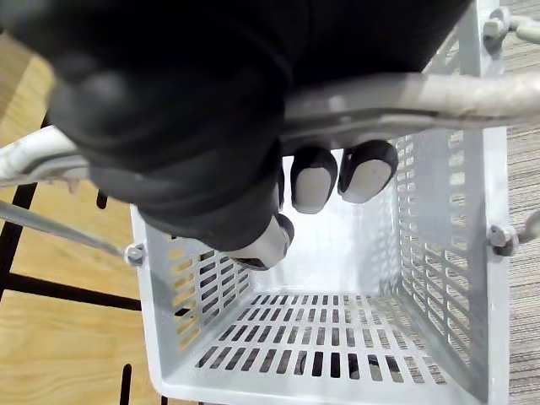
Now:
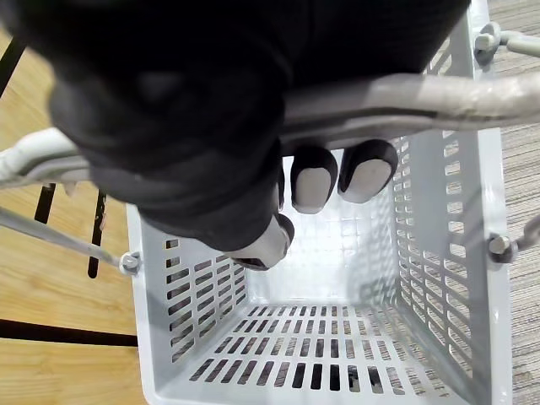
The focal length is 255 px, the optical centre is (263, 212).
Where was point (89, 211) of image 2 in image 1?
hidden
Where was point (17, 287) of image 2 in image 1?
[92, 254]
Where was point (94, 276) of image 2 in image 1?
hidden
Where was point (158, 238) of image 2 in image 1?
hidden
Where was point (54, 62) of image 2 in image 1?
on the gripper
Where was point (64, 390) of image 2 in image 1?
[124, 337]
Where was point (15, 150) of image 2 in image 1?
on the gripper
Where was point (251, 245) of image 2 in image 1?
on the gripper
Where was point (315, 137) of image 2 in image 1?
on the gripper
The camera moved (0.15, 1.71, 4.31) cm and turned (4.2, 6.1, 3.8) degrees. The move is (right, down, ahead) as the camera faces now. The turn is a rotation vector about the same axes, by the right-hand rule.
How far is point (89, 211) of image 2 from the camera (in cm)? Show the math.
In image 1: hidden, so can't triangulate
Depth ≈ 40.8 cm
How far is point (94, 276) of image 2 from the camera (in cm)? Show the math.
In image 1: hidden, so can't triangulate
Depth ≈ 37.5 cm
